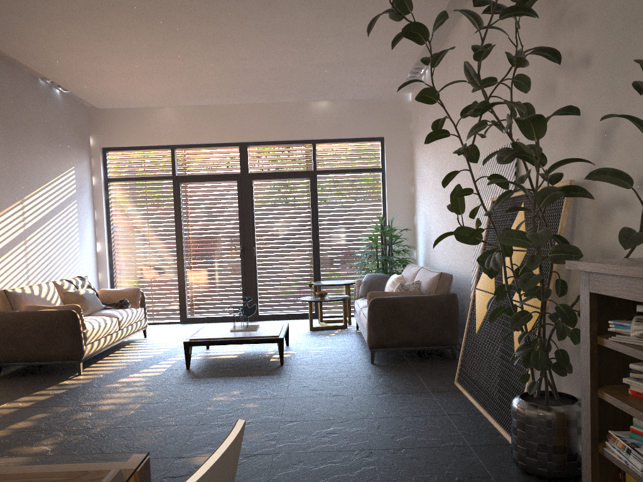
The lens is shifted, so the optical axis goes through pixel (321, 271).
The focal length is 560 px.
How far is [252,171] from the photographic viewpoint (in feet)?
29.8

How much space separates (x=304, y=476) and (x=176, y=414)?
62.1 inches

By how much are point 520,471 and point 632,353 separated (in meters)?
1.21

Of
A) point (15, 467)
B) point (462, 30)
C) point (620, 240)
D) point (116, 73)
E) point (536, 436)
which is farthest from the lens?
point (116, 73)

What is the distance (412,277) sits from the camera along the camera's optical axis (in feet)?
22.7

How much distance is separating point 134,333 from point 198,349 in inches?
44.0

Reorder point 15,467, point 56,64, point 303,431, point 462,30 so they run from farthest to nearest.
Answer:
point 56,64
point 462,30
point 303,431
point 15,467

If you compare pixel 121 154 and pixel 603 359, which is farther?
pixel 121 154

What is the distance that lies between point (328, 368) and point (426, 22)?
11.8ft

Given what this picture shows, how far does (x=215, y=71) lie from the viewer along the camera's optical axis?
6883 mm

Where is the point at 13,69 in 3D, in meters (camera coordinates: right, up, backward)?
(-3.69, 2.42, -6.66)

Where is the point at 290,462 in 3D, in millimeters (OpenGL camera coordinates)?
(-183, -1125, -3270)

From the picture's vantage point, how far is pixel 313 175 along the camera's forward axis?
29.6 ft

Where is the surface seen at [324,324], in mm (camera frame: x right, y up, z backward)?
(51, -777, -8213)

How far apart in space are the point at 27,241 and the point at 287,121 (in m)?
4.19

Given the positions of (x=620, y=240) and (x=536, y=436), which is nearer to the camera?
(x=620, y=240)

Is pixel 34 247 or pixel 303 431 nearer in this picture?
pixel 303 431

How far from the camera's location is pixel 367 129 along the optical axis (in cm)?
888

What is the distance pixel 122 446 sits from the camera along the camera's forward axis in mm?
3642

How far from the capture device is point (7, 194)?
642 cm

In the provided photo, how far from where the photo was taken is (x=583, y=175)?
128 inches

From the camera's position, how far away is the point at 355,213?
913 centimetres

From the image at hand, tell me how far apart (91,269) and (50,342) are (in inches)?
129
